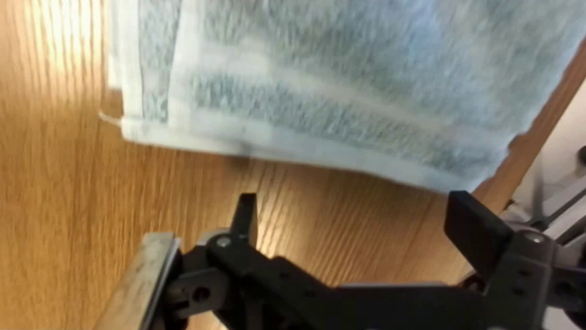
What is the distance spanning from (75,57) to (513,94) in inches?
7.52

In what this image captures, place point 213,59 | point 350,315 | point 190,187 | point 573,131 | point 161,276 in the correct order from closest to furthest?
point 350,315 < point 161,276 < point 213,59 < point 190,187 < point 573,131

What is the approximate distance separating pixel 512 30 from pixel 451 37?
27 mm

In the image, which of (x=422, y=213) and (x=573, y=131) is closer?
(x=422, y=213)

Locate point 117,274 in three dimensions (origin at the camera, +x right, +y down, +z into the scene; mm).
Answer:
(-100, 62, 199)

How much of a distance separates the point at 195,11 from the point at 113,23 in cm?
3.2

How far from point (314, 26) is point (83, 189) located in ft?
0.44

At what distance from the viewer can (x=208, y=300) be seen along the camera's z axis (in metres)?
0.10

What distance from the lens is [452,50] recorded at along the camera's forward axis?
149mm

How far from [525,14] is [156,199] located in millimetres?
187

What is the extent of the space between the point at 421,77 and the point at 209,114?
9.2cm

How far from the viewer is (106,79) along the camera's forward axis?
14.6cm

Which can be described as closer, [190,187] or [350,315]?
[350,315]

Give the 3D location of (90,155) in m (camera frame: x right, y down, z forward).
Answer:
(-0.094, -0.004, 0.163)

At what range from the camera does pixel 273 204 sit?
0.19 metres

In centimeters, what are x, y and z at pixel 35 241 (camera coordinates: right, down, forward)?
(-13.3, 4.0, 18.2)

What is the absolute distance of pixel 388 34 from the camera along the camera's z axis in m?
0.14

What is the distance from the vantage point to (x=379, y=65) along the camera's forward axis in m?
0.15

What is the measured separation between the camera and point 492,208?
0.21 meters

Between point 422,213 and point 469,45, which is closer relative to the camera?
point 469,45

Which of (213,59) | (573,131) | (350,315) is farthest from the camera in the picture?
(573,131)

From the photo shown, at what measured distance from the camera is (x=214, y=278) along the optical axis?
10.4 cm

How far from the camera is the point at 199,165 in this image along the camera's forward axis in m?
0.17
